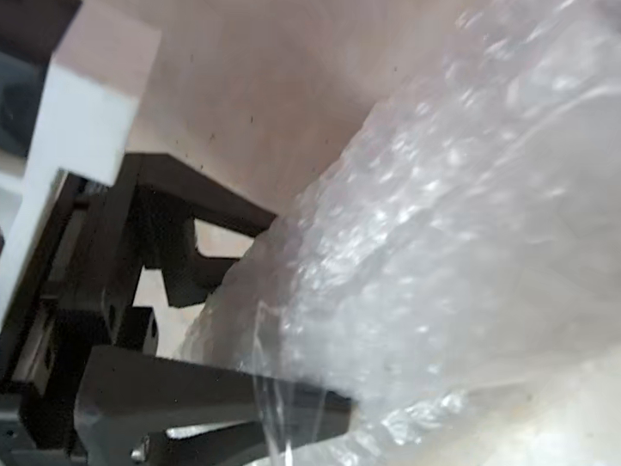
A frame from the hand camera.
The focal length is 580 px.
**So how far away from us is the spot at (x=464, y=455) in this picture?**
Roughly 20.6 centimeters

**what is distance between the spot at (x=17, y=108) and the spot at (x=464, y=455)**
Roughly 17.4 centimeters

**Distance between the spot at (x=615, y=465) and the spot at (x=94, y=168) please**
Roughly 16.1 centimeters

**What is the depth value of the spot at (x=331, y=403)?**
Roughly 18.3 centimeters

**Depth reading at the spot at (x=615, y=465)?**
Roughly 17.1 centimeters

**Is the camera closer to the spot at (x=18, y=416) than to the spot at (x=17, y=108)?**
No

